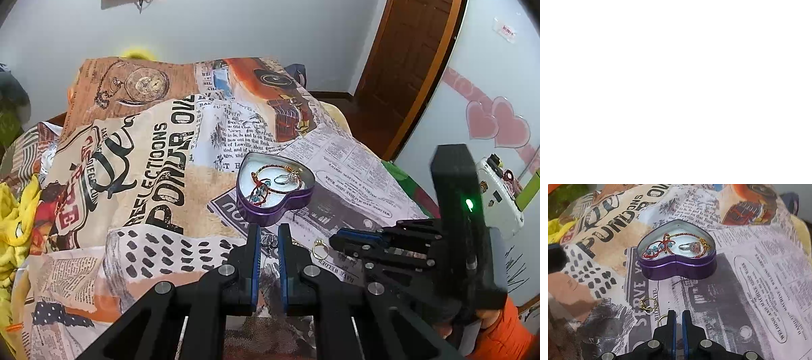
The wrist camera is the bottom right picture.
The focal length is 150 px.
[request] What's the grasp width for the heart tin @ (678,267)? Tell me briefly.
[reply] 100mm or so.
